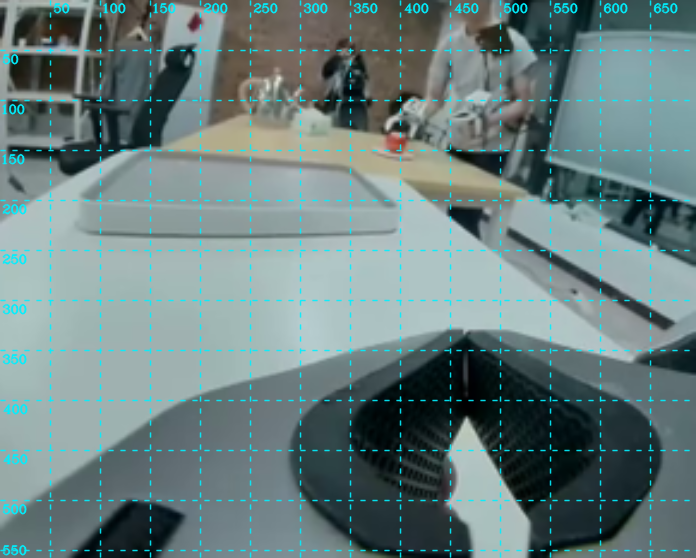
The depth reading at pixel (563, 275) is 1.93 m.
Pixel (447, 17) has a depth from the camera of 2.84 m.
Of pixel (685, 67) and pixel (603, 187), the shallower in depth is pixel (685, 67).
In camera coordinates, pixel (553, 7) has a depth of 1.70 m.
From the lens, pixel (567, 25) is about 1.63 m away.
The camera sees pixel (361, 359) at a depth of 0.09 m.
